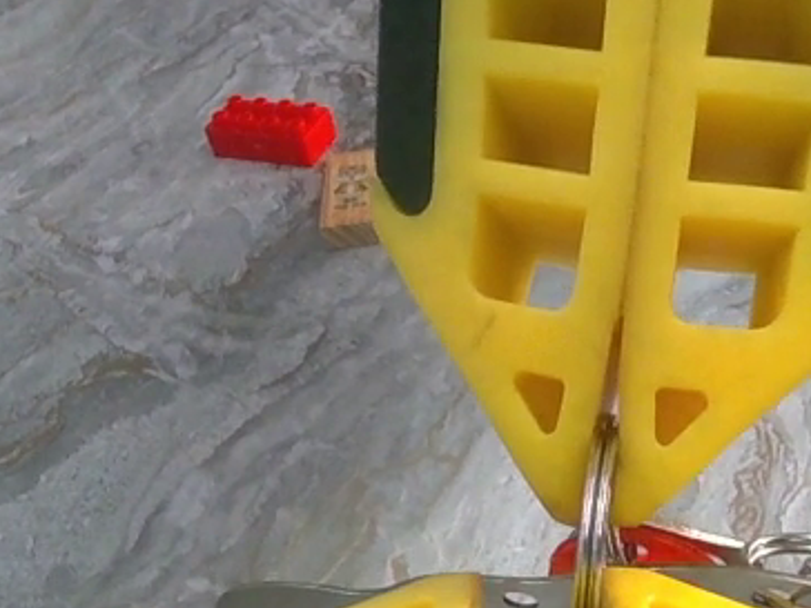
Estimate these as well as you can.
- i wonder if the red block @ (257, 128) is wider than 1 cm
Return JSON.
- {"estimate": true}
- Length of the red block @ (257, 128)? I need it in cm. Return JSON.
- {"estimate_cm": 6.9}
- What depth would a depth sensor at the camera report for the red block @ (257, 128)? I need it in cm. Return JSON.
- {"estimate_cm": 47.2}
